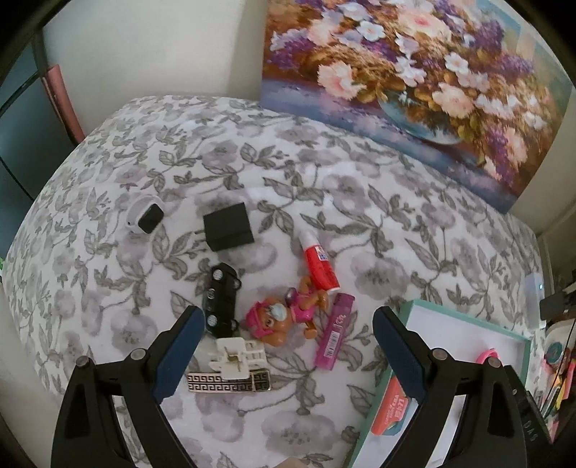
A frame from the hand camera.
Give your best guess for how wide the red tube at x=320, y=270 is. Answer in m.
0.023 meters

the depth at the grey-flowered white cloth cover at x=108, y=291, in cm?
21.2 centimeters

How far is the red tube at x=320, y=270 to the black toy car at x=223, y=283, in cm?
9.7 centimeters

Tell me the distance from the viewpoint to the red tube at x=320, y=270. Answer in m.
0.220 meters

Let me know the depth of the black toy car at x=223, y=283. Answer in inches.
7.9 inches

